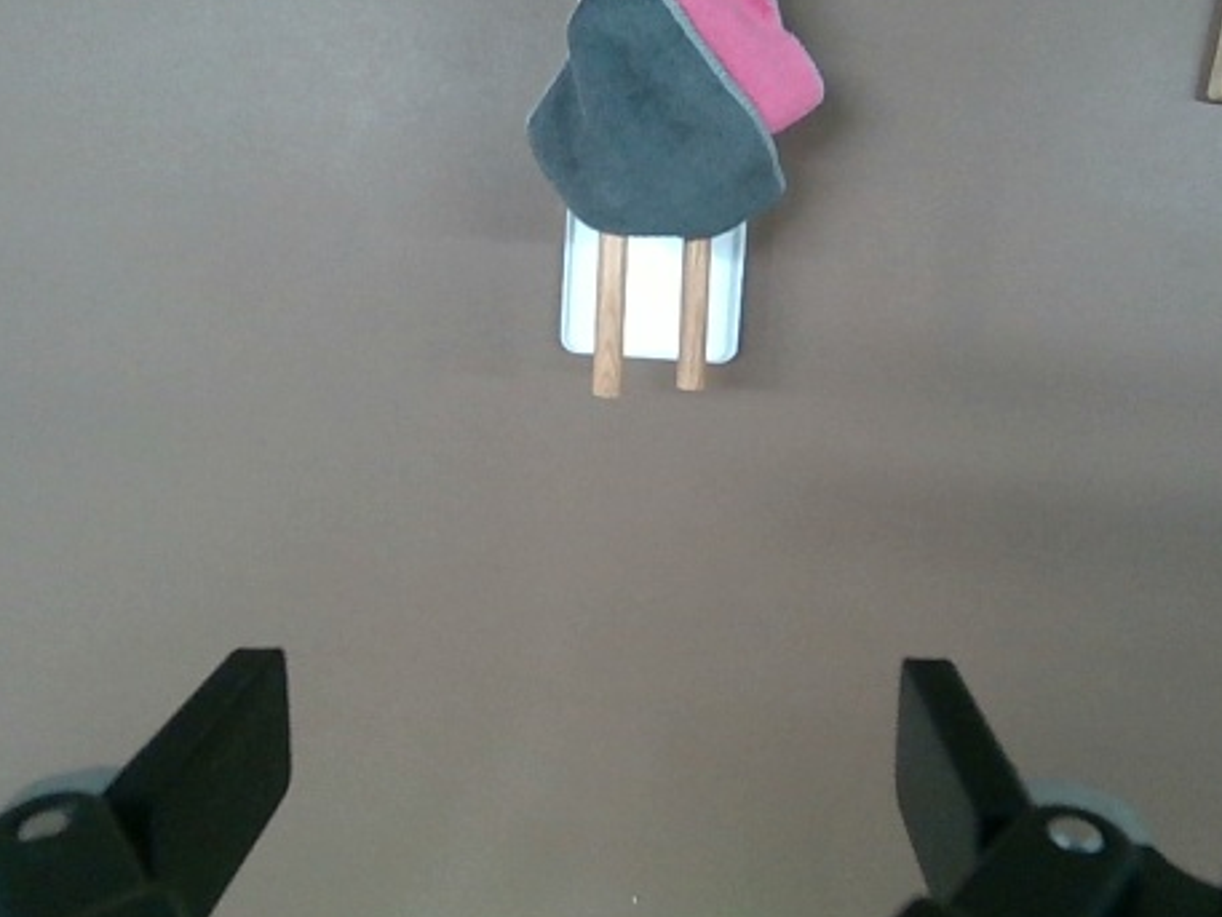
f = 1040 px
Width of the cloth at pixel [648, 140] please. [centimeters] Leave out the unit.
10.0

